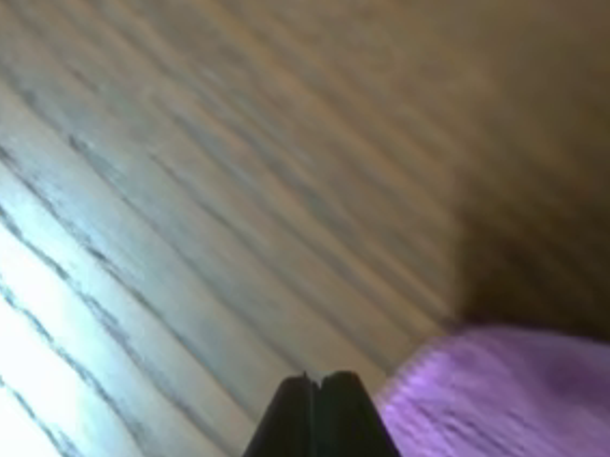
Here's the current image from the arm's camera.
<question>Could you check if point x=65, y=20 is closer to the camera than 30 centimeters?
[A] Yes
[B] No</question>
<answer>[A]</answer>
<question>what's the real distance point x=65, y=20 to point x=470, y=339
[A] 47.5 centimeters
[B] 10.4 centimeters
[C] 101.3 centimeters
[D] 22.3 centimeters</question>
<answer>[B]</answer>
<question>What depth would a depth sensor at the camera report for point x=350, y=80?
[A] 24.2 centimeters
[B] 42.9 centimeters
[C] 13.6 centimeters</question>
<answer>[C]</answer>
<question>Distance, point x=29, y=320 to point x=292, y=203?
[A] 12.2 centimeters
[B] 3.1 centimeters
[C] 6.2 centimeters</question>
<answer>[C]</answer>
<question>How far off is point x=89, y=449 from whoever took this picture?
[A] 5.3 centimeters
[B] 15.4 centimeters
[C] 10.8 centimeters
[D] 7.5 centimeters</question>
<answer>[B]</answer>
